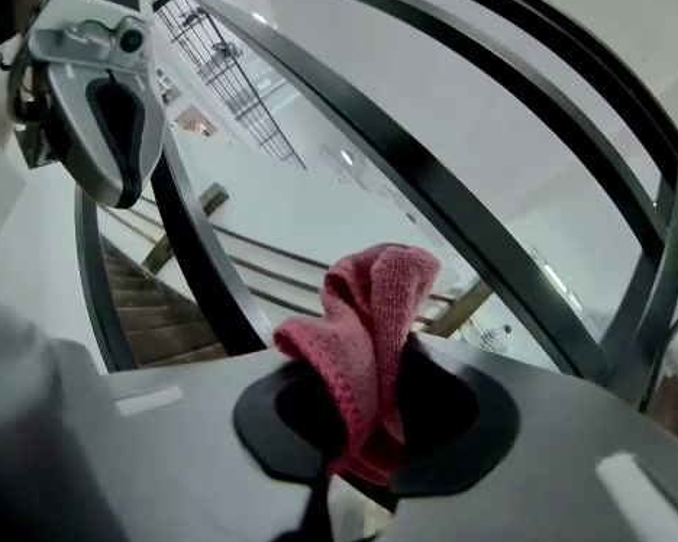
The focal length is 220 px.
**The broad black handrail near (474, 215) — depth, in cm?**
Roughly 13.1 centimeters.

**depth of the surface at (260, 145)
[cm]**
Roughly 588.8 centimeters.

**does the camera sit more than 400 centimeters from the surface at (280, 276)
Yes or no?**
No.

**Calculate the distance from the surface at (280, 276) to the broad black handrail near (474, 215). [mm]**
Roughly 1587 millimeters.

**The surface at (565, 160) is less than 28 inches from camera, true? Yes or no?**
No.

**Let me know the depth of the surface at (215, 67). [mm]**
Roughly 3393 millimeters.

